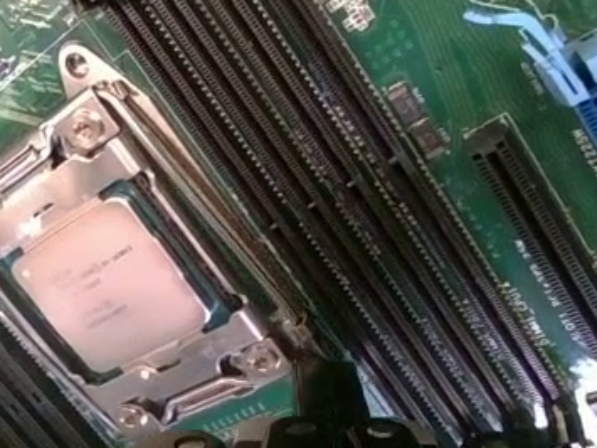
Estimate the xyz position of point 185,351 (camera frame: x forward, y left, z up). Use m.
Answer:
(0.165, 0.028, -0.031)

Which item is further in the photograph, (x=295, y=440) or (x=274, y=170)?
(x=274, y=170)

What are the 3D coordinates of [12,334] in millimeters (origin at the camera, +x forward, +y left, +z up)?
(186, 81, -31)

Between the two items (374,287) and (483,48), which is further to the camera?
(374,287)

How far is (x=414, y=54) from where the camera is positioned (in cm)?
12.8

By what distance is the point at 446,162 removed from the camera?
5.36 inches

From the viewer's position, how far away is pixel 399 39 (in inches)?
5.01

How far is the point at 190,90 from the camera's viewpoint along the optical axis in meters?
0.136

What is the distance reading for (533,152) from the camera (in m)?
0.132

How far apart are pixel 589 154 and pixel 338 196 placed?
0.164 ft

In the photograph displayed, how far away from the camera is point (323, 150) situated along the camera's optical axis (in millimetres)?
135

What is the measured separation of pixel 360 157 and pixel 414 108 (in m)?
0.015

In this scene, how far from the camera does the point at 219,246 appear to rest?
0.154 m

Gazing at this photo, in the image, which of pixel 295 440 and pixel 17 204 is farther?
pixel 17 204

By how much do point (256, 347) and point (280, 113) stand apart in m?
0.058

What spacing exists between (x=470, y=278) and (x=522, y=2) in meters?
0.058

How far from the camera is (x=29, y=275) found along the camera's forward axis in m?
0.163
